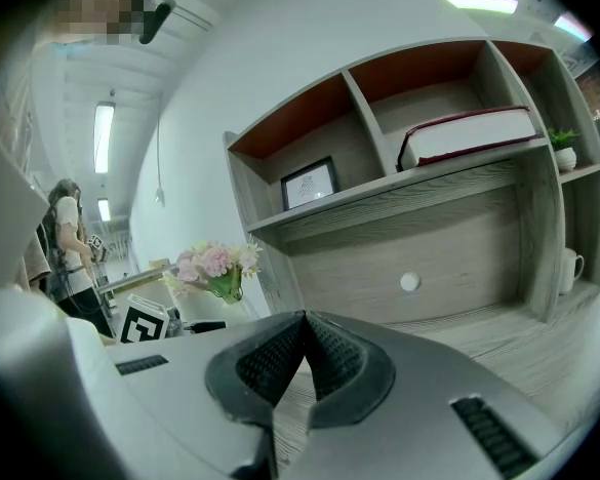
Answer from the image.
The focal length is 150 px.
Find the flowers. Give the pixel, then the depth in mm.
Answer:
[212, 264], 200 mm
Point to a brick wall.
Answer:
I don't see the brick wall anywhere in the frame.
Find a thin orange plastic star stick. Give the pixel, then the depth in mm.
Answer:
I can't answer that: there isn't a thin orange plastic star stick in the photo.
